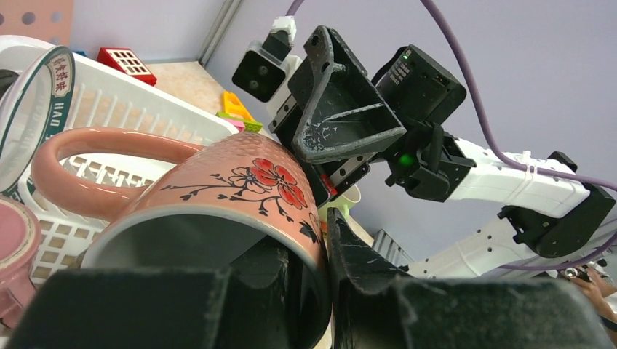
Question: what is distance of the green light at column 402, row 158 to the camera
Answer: 329 millimeters.

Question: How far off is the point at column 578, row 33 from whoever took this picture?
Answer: 607 millimeters.

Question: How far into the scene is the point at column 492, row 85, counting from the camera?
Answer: 692 millimeters.

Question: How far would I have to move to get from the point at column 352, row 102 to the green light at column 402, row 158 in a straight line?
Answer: 135 millimeters.

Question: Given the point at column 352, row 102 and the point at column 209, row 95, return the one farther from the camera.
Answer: The point at column 209, row 95.

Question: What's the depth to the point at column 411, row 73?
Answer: 272 millimeters.

